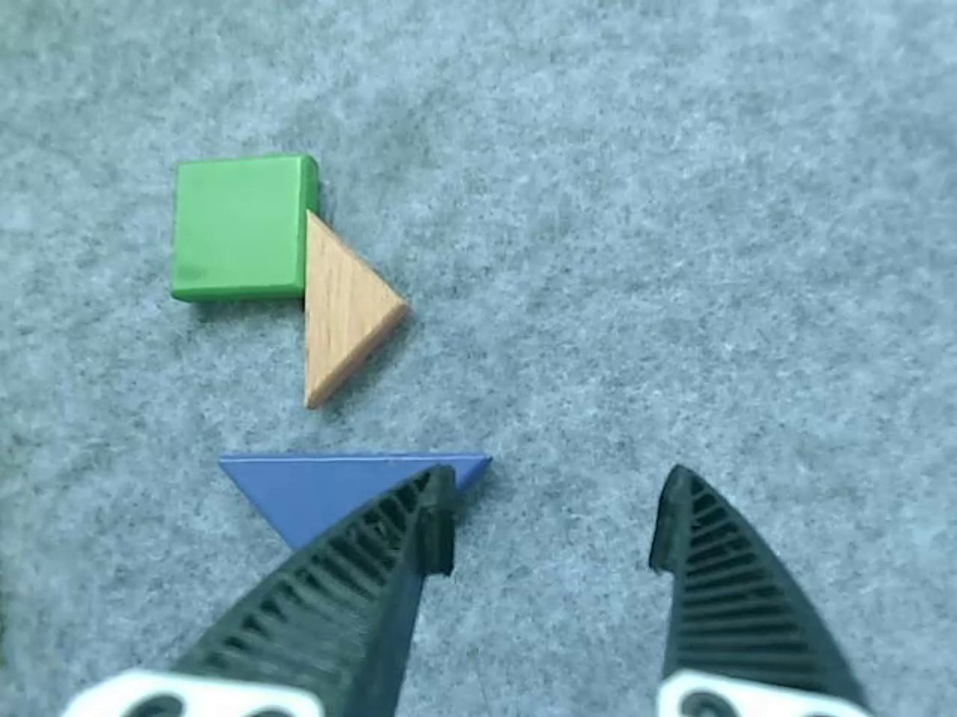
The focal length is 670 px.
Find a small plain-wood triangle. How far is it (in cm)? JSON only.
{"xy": [347, 306], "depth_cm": 16.1}
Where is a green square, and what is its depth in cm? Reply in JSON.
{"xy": [241, 227], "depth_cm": 16.7}
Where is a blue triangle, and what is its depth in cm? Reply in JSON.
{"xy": [337, 484], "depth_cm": 15.6}
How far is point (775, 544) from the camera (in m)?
0.150
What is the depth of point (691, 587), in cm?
9.0
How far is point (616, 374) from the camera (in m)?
0.159
